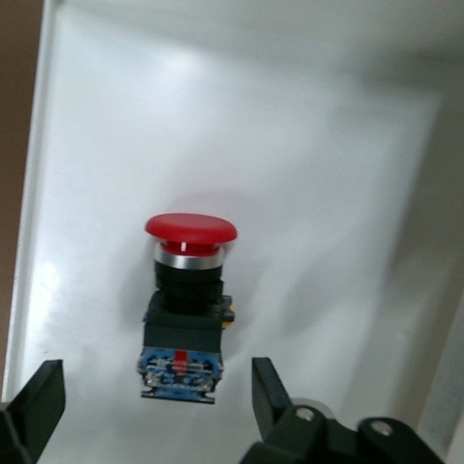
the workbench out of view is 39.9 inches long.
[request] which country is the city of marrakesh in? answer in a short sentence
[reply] marrakesh is in morocco.
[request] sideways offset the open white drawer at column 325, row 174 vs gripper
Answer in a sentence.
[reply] The side-to-side move that centers the gripper on the open white drawer at column 325, row 174 is 8.6 cm to the right.
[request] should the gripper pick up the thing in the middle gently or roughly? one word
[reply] gently
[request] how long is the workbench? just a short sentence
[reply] the workbench is 39.9 inches long.
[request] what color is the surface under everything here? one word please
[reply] white
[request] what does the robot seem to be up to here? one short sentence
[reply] it looks like it's lining up its gripper to grab the red-topped push button.
